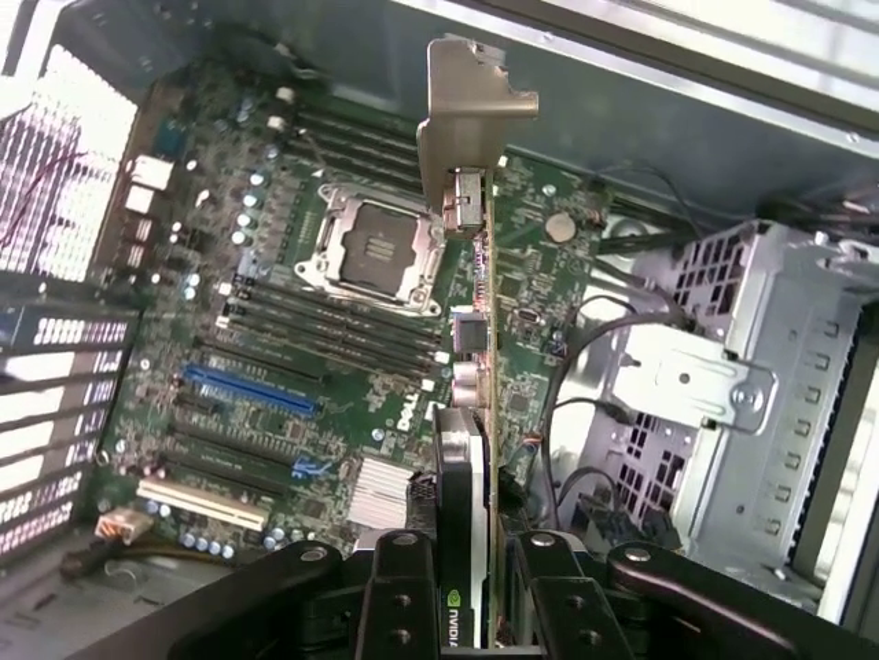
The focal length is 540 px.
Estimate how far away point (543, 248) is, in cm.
38.0
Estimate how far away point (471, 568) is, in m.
0.130
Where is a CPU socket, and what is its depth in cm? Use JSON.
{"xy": [379, 248], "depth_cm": 37.3}
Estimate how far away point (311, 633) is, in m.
0.093
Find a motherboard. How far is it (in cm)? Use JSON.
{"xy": [300, 285], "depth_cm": 37.2}
